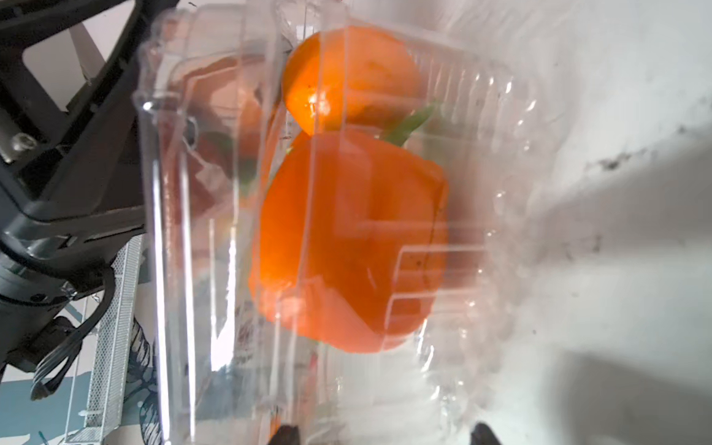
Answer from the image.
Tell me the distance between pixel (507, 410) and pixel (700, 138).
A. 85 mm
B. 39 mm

A.

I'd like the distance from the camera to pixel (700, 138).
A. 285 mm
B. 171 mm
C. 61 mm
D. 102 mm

C.

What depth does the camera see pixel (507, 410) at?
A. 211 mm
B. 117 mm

B.

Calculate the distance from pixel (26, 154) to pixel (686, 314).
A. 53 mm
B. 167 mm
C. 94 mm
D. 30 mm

B.

